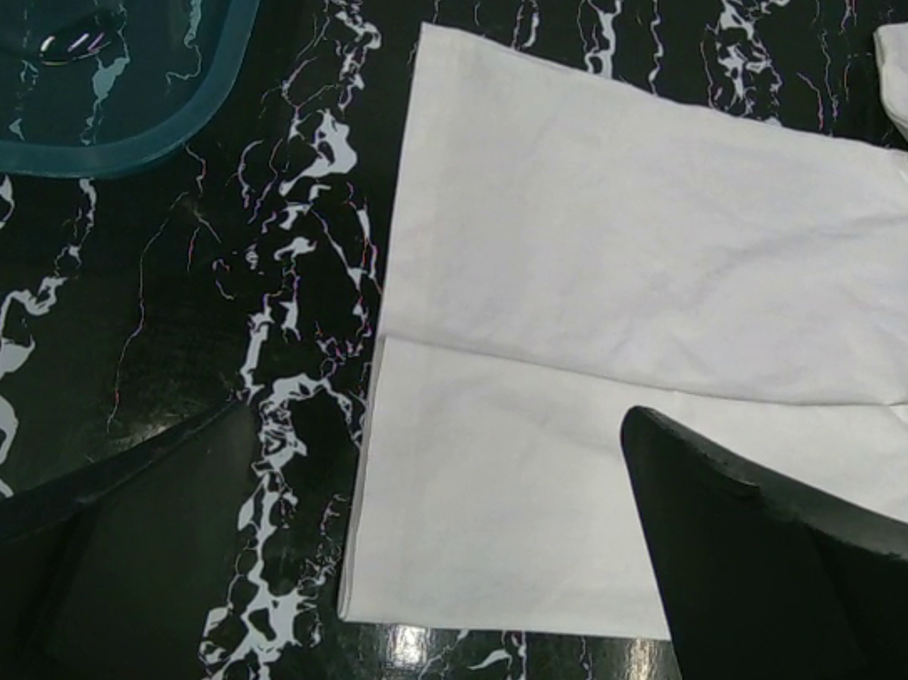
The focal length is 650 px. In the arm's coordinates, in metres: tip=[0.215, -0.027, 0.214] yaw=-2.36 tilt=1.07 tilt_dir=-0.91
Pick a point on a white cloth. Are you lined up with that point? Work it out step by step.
White cloth: pixel (612, 249)
Going straight down, the gripper lands at: (350, 447)
Error right in the image: about 0.155 m
Error up in the image: about 0.124 m
Image right, in the arm's axes = (cos(yaw), sin(yaw)) = (cos(-2.36), sin(-2.36)) = (-0.710, -0.704)
Image up, in the arm's axes = (-sin(yaw), cos(yaw)) = (0.704, -0.710)
Move = error right * image right + error up * image up = 0.155 * (-0.710, -0.704) + 0.124 * (0.704, -0.710) = (-0.023, -0.197) m
Target = tip + move = (0.215, -0.027) + (-0.023, -0.197) = (0.192, -0.224) m
Length of the move = sqrt((-0.023)^2 + (-0.197)^2) = 0.198 m
Lined up (within 0.02 m)? 0.198 >= 0.02, so no
